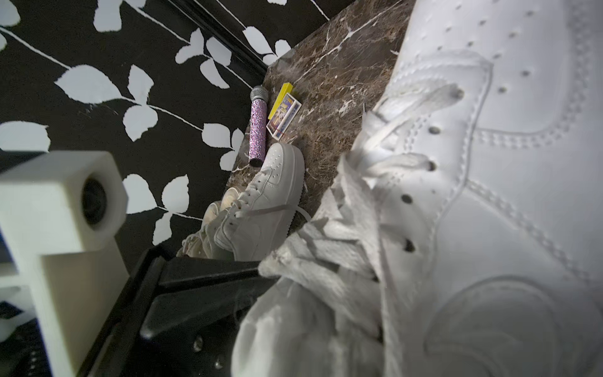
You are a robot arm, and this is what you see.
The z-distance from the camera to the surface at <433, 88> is 8.3cm.
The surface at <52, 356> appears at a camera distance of 7.9cm.
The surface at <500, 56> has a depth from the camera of 7.3cm.
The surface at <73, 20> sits 45.5cm from the camera.
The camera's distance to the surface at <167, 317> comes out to 9.7cm.
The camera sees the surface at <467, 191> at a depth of 6.1cm.
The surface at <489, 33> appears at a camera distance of 7.8cm.
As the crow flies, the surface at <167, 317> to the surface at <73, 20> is 68.6cm.
